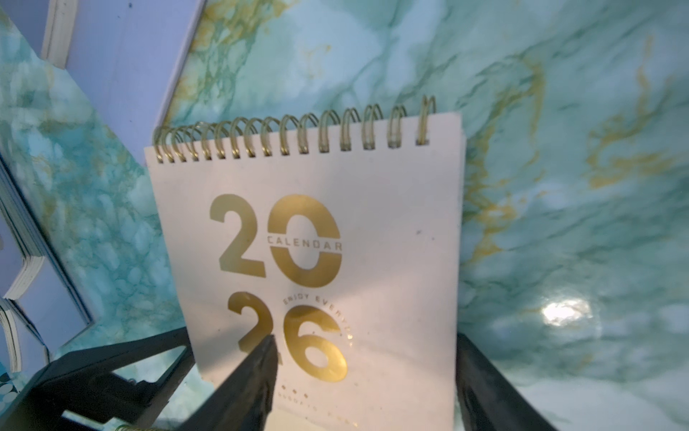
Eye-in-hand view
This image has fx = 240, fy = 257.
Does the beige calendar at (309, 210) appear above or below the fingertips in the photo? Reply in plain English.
The beige calendar at (309, 210) appears above the fingertips in the photo.
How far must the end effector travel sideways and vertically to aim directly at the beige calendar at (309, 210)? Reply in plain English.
The end effector points straight at the beige calendar at (309, 210) after shifting 1 inch left and 2 inches up.
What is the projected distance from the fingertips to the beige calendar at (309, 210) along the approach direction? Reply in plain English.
The forward offset of the beige calendar at (309, 210) from the gripper's fingertips along the tool axis is 1 inch.
